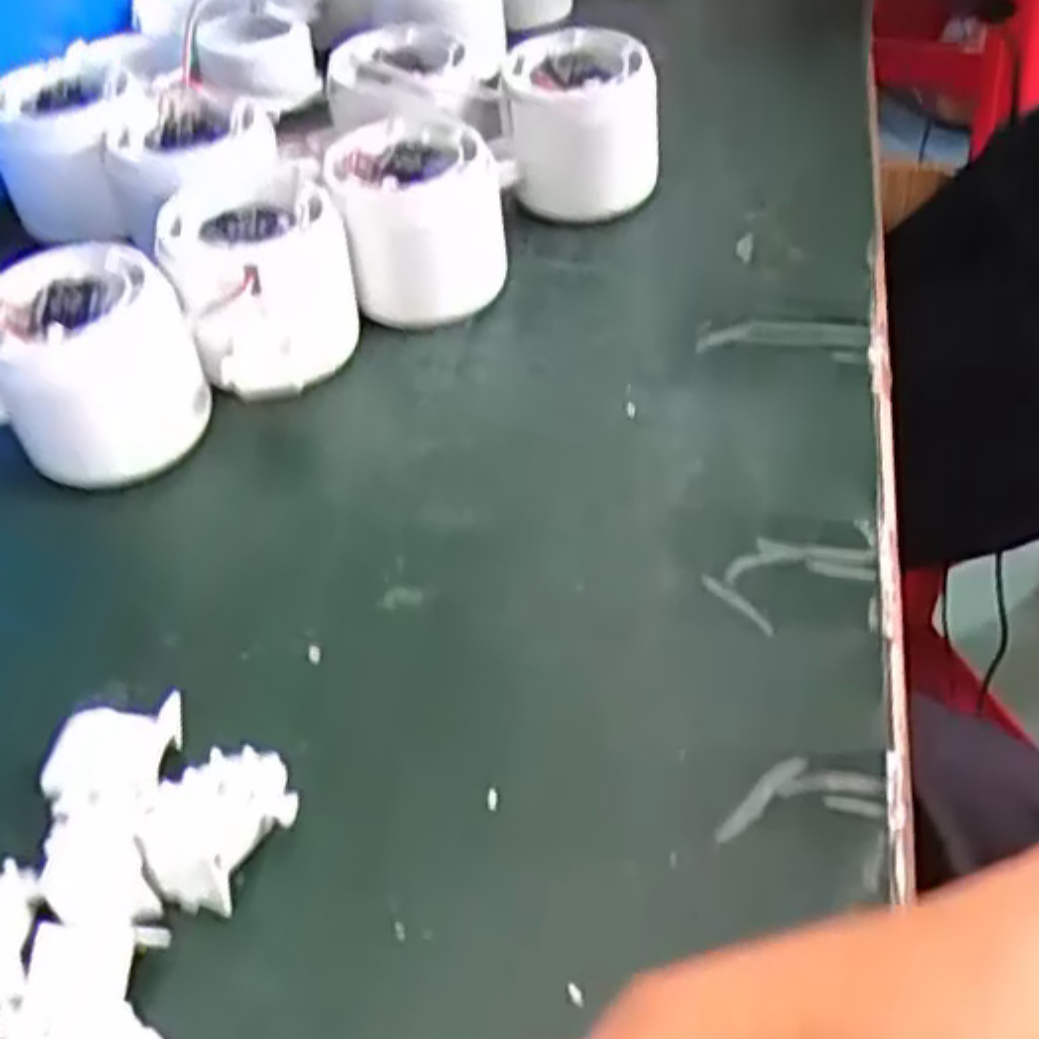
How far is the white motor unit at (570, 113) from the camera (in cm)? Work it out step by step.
Edges: (579, 26), (579, 224)
True span ≈ 7.4 cm
Span in pixels = 224 - 26 = 198 px
Focal length ≈ 1270 px
Depth = focal length · true span / span in pixels = 1270 · 7.4 / 198 = 47.5 cm
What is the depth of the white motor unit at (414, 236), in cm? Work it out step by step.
Edges: (414, 118), (414, 329)
True span ≈ 7.2 cm
Span in pixels = 329 - 118 = 211 px
Depth = focal length · true span / span in pixels = 1270 · 7.2 / 211 = 43.3 cm
